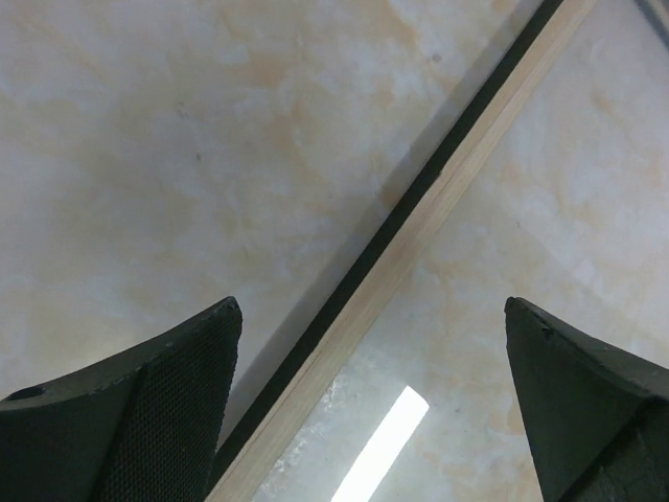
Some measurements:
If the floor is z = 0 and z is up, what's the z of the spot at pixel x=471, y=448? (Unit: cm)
0.0
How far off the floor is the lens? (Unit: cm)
18.5
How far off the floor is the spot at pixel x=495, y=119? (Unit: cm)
1.6
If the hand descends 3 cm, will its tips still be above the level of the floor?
Yes
